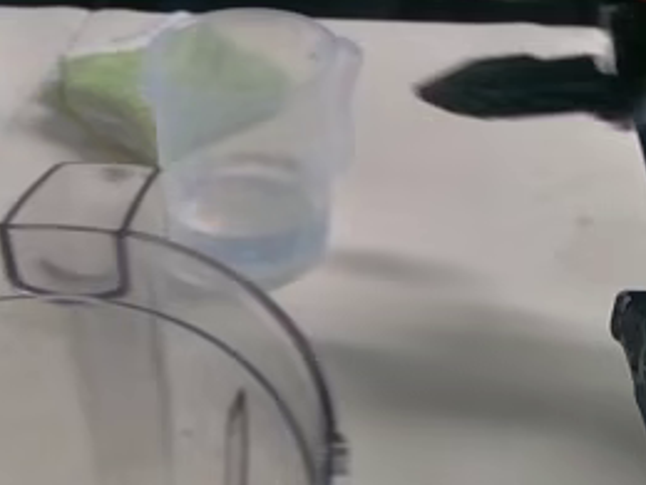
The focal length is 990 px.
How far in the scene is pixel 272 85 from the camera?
0.48m

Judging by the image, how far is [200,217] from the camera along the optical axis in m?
0.49

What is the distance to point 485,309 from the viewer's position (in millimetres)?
465

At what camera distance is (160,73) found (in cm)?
46.1

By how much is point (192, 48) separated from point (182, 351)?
11.34 inches

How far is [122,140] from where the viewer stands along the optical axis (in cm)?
56.3

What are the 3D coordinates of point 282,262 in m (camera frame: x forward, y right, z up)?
(0.481, -0.022, -0.009)

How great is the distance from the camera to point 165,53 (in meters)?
0.47

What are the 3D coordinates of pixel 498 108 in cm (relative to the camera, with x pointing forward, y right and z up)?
(43.0, 7.3, 5.8)

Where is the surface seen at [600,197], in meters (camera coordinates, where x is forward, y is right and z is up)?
(0.546, 0.146, 0.024)

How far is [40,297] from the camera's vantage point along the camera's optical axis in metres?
0.22

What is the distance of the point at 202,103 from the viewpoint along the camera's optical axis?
0.47 metres

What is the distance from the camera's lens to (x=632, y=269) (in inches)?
19.53
